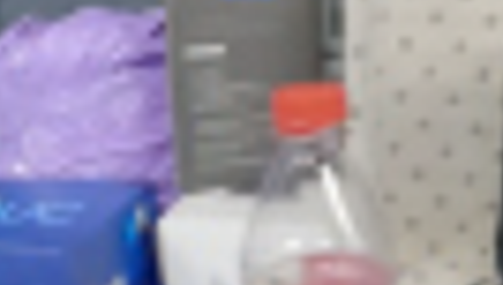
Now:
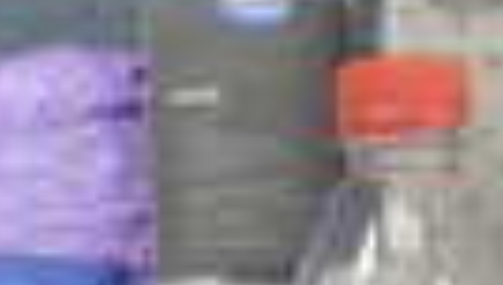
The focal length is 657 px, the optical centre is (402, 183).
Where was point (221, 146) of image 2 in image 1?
[224, 88]
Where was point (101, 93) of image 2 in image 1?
[128, 49]
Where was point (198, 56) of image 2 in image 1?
[206, 19]
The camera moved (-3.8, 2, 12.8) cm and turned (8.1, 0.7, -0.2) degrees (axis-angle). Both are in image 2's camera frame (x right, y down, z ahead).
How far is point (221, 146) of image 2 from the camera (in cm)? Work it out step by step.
Same point in image 1: (224, 88)
Lens distortion: too large to triangulate
Depth ≈ 42.3 cm
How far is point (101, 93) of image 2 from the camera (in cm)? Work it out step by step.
Same point in image 1: (128, 49)
Lens distortion: too large to triangulate
Depth ≈ 44.6 cm
